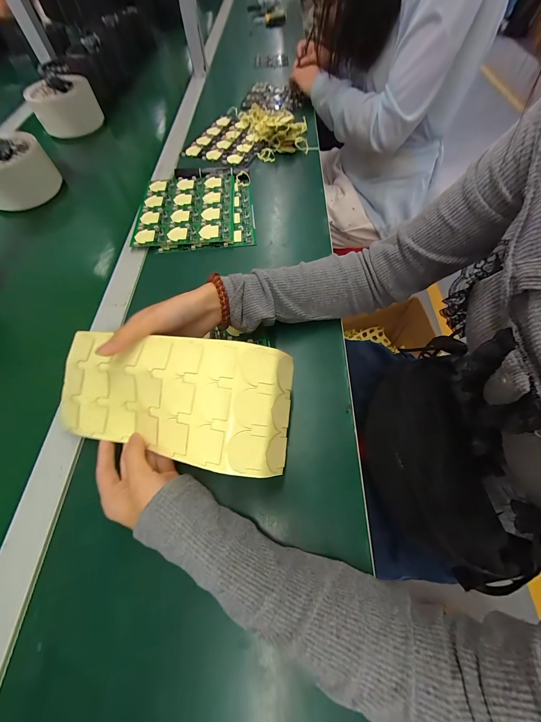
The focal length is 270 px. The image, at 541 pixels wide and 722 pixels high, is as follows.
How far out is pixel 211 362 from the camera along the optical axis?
0.231 metres

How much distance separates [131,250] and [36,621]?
17.59 inches

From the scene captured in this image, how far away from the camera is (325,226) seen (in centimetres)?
45.3

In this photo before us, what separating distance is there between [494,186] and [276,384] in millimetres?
231

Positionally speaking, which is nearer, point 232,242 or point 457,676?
point 457,676

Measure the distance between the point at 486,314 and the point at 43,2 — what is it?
2.059 metres

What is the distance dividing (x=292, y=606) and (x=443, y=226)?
32.8 cm

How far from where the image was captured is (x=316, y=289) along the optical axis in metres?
0.315

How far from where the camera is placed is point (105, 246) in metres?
1.144

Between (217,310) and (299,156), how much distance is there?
0.478 meters

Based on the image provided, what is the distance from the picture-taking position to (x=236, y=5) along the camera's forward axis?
3.636ft

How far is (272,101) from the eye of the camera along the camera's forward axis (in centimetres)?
67.6

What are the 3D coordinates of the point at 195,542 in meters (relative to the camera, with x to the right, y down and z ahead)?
(-0.054, 0.131, 0.191)

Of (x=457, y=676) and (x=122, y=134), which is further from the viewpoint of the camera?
(x=122, y=134)

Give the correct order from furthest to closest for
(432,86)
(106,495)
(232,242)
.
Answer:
(432,86) → (232,242) → (106,495)

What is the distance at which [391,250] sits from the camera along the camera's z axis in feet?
0.949

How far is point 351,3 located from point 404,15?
11.2cm

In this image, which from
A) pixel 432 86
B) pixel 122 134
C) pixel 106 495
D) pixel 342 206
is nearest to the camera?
pixel 106 495

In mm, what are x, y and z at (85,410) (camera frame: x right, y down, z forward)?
(-190, 51, 272)

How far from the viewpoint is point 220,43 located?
93.1 cm

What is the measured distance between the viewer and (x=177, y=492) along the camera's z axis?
0.212 meters

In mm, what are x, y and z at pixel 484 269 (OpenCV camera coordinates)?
(169, -73, 210)

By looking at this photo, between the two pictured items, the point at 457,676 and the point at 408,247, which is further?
the point at 408,247
